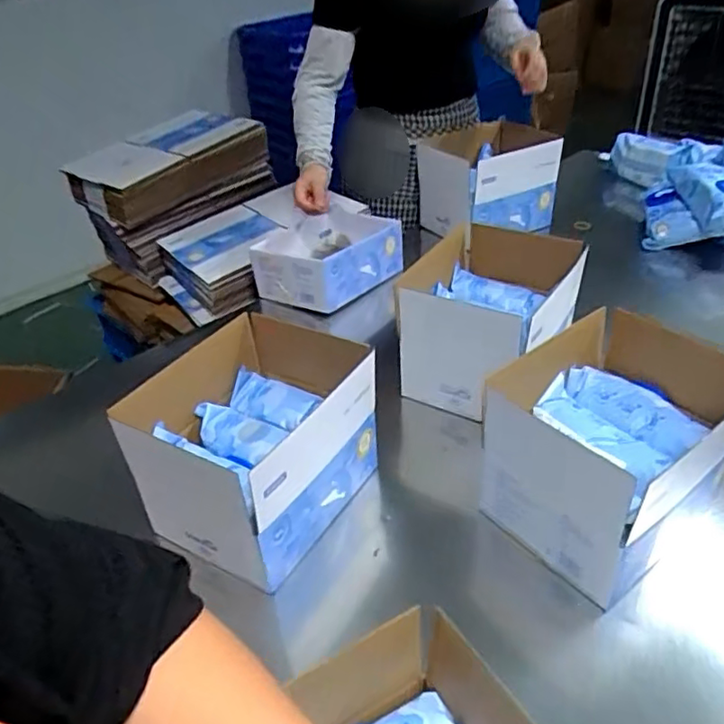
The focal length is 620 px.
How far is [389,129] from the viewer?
122.5 cm

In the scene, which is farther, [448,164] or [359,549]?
[448,164]

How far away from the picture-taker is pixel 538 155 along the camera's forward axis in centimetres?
134.8

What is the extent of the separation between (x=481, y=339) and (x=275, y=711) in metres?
0.642

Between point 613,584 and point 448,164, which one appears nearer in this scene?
point 613,584

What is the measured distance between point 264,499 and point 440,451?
1.268 feet

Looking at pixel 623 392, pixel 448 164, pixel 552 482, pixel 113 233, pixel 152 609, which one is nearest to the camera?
pixel 152 609

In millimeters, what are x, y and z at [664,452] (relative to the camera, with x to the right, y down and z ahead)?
(358, 107, 739)

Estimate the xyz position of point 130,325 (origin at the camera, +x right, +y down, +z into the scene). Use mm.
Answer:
(-603, -95, 1622)

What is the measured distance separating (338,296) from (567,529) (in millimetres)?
660

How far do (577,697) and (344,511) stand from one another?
37.6 cm

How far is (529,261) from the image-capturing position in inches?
41.78

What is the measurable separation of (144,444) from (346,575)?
32.0 cm

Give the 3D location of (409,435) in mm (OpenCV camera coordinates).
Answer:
(78, 122, 1035)

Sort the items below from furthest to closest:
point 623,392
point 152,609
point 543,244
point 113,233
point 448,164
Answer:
point 113,233
point 448,164
point 543,244
point 623,392
point 152,609

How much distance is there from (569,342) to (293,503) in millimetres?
399

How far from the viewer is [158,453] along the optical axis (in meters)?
0.674

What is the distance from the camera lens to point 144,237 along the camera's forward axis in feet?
4.912

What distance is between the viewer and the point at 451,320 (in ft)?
2.865

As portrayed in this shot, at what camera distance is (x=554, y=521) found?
69.2 centimetres

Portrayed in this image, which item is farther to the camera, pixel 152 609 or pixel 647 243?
pixel 647 243

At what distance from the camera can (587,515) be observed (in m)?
0.642

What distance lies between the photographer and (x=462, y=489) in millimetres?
982
